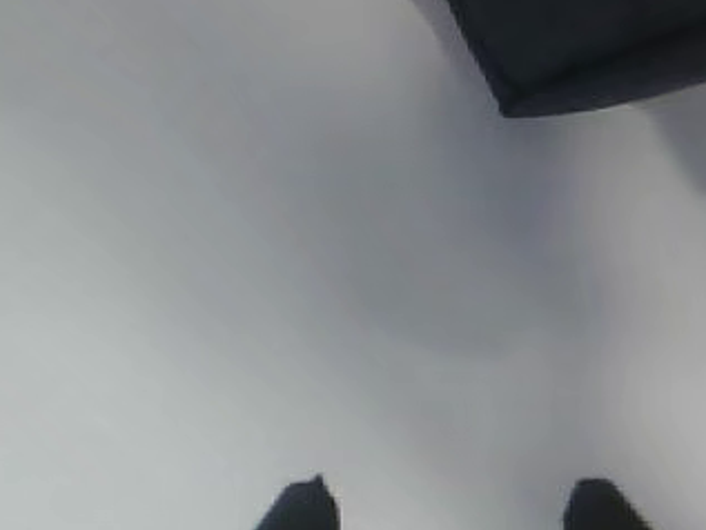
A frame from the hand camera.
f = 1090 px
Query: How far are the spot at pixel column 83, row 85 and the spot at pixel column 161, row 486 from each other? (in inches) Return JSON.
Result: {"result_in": 4}
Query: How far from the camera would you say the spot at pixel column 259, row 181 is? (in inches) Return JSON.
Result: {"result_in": 10}
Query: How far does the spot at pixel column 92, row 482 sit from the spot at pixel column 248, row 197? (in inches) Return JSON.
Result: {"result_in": 3}
